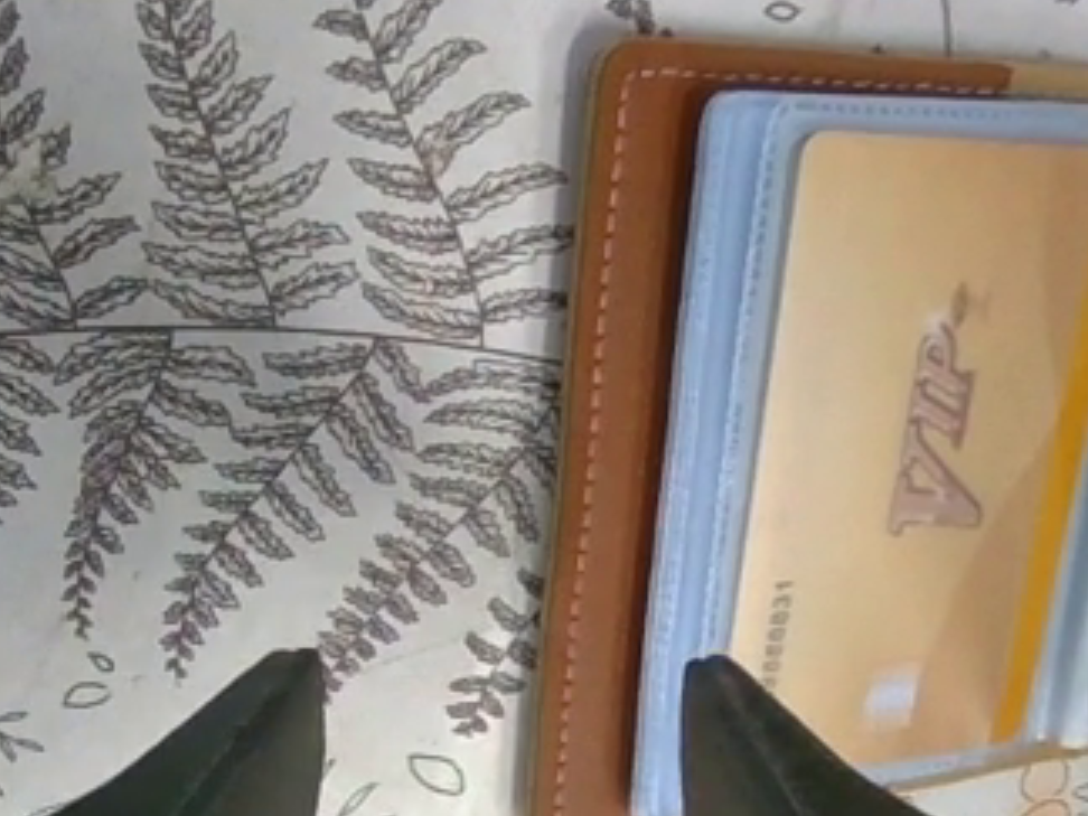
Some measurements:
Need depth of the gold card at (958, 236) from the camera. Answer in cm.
17.7 centimeters or so.
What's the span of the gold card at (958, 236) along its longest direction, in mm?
I'd guess 85 millimeters.
